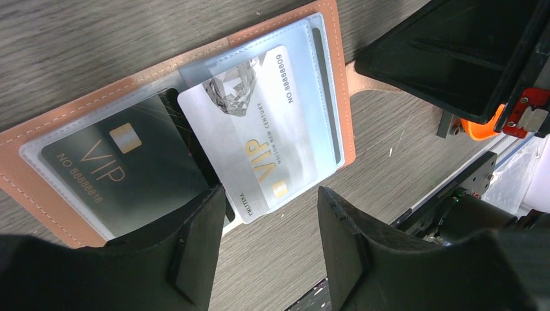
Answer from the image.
The spot at pixel (502, 117) sits 112 mm from the camera.
The silver card @ (259, 142) has a depth from the camera of 148 mm.
The range from the camera to the spot at pixel (394, 105) is 216 mm.
The distance between the lens and the card holder @ (32, 188) is 105 mm.
Comparing how far the dark grey card @ (123, 168) and the spot at pixel (453, 126) are from the camera, the farther is the spot at pixel (453, 126).
